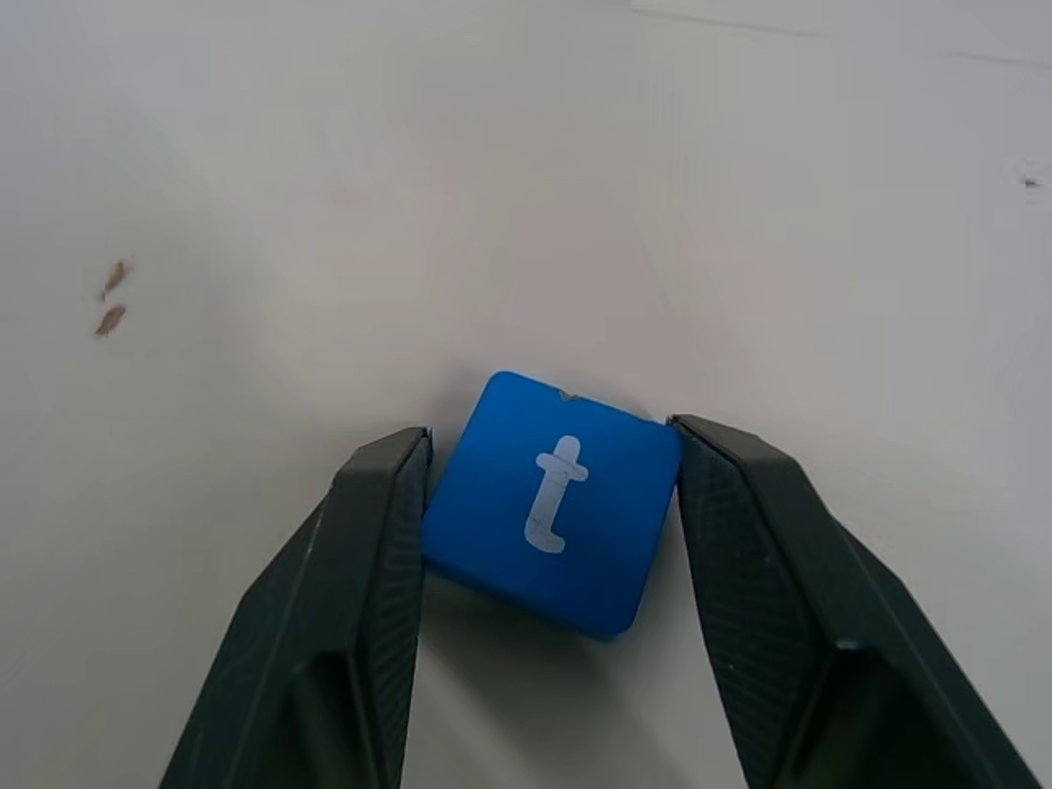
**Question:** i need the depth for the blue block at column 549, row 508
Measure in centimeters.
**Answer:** 9 centimeters.

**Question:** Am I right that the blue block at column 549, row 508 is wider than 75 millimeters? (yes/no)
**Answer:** No.

